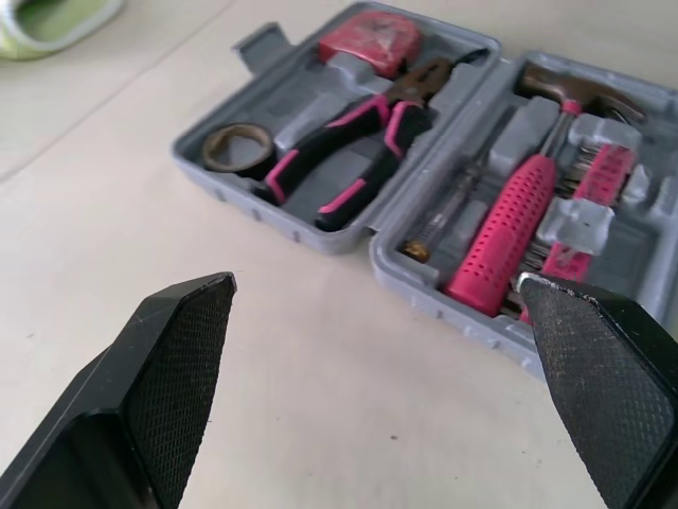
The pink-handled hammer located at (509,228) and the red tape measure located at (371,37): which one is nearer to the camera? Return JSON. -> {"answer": "pink-handled hammer"}
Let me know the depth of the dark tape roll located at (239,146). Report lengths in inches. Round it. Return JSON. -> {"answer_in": 10}
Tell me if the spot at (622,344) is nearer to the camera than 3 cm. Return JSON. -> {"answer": false}
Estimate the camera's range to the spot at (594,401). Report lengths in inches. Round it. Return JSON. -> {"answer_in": 3}
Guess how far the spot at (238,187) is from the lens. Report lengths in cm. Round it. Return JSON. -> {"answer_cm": 22}
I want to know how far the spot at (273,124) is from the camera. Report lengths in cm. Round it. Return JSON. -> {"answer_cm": 26}
